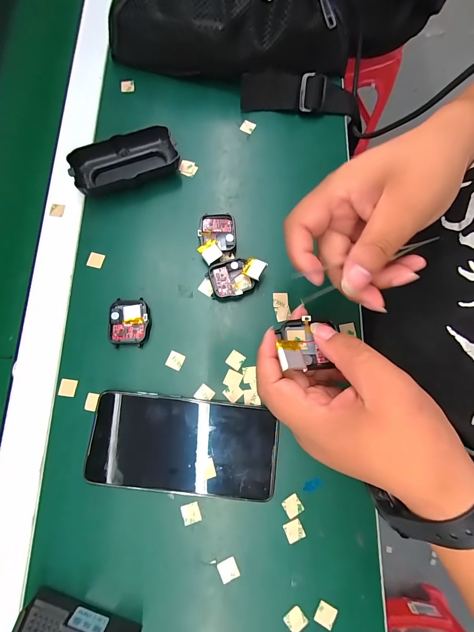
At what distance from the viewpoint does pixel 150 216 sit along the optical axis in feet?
1.026

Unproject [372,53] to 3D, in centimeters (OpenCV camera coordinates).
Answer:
(35.0, -67.9, 73.3)

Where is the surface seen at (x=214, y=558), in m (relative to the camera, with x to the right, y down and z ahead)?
(-0.019, 0.207, 0.242)

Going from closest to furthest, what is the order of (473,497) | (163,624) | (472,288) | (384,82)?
1. (473,497)
2. (472,288)
3. (163,624)
4. (384,82)

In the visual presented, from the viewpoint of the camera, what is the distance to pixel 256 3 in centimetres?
29.0

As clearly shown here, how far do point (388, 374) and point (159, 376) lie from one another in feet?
0.645

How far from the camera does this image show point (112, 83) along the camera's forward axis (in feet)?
1.147

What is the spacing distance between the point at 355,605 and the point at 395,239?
296 millimetres

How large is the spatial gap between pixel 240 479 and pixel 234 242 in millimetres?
225

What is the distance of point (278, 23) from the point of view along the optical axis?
0.975 feet

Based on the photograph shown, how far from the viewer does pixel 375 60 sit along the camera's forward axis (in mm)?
787

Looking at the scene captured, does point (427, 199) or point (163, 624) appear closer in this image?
point (427, 199)

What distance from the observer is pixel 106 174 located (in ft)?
1.047

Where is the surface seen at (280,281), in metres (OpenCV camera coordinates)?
(0.046, -0.036, 0.298)

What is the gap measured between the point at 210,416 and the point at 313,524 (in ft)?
0.431

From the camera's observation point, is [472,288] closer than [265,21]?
Yes

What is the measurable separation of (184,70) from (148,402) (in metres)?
0.384

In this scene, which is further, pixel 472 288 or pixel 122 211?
pixel 122 211

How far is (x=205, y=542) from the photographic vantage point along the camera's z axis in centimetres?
24.5

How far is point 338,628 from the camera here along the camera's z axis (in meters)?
0.232

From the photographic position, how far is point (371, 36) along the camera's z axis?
2.212ft

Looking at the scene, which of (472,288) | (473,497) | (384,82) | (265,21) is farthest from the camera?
(384,82)

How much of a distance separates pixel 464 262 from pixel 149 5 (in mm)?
396
